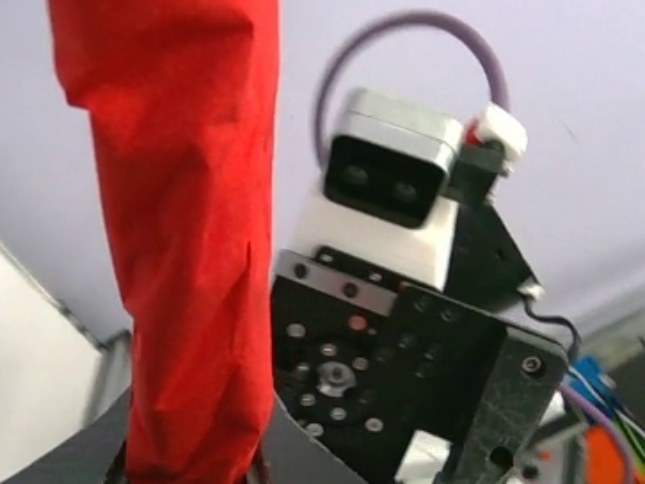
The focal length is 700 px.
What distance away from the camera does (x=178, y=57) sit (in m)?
0.067

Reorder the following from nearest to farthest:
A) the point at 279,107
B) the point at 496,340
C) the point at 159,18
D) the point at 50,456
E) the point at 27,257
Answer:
the point at 159,18
the point at 50,456
the point at 496,340
the point at 279,107
the point at 27,257

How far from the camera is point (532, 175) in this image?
0.777 metres

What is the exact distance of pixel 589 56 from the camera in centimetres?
72.8

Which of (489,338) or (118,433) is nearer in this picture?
(118,433)

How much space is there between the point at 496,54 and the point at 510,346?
1.748ft

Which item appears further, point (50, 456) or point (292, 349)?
point (292, 349)

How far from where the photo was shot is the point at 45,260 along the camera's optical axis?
0.778 metres

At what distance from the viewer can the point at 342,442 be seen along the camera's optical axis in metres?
0.267

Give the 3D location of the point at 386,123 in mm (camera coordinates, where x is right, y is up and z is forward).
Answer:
(21, 39, 243)

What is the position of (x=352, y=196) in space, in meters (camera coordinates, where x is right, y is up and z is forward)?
(0.010, 0.016, 0.262)

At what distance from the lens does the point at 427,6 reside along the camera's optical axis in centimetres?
68.9

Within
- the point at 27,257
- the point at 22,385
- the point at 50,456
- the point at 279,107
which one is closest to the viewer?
the point at 50,456

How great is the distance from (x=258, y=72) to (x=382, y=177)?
0.179 metres

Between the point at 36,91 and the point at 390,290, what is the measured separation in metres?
0.565

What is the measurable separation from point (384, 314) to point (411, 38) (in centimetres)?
50.0

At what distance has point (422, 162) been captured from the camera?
0.238 m

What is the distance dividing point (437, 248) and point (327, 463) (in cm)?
18.5

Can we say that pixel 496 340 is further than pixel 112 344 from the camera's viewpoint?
No

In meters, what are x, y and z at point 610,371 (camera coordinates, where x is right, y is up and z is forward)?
(0.360, -0.164, 0.918)

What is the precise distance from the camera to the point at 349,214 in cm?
26.9

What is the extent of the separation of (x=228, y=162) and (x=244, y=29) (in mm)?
13

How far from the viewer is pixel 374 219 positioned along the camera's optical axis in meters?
0.268
